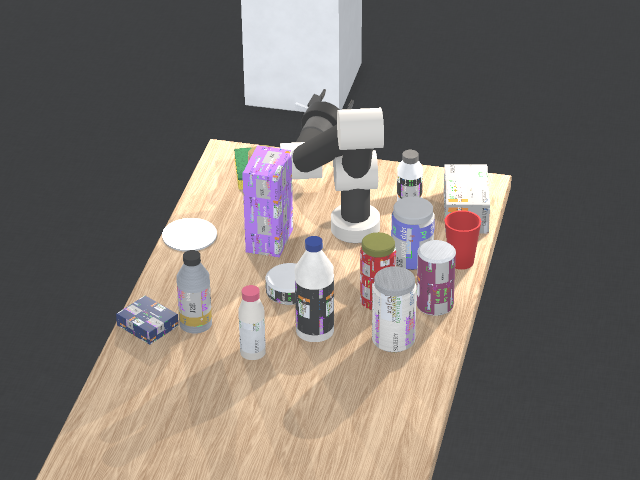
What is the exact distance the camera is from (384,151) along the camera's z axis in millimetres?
5068

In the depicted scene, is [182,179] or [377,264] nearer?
[377,264]

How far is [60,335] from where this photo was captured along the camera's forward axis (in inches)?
175.31

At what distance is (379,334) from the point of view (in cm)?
325.6

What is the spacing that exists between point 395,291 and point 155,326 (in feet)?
1.399

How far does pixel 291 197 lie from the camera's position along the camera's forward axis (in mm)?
3519

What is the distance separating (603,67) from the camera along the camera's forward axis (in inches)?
212.80

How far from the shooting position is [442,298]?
3330 millimetres

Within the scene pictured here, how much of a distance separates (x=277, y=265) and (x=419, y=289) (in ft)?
0.873

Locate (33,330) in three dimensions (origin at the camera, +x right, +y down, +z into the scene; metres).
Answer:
(-0.669, 0.211, 4.469)

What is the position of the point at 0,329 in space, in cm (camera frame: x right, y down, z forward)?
(-74.7, 20.9, 447.3)

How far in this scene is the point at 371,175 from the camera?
345.6 cm

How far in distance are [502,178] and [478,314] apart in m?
0.856

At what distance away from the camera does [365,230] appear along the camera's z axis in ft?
11.528

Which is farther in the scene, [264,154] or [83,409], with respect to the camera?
[264,154]

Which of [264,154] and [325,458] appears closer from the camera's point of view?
[325,458]

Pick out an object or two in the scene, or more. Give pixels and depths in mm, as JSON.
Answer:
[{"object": "bottle", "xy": [314, 293], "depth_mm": 3236}]

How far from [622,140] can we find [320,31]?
0.856 metres
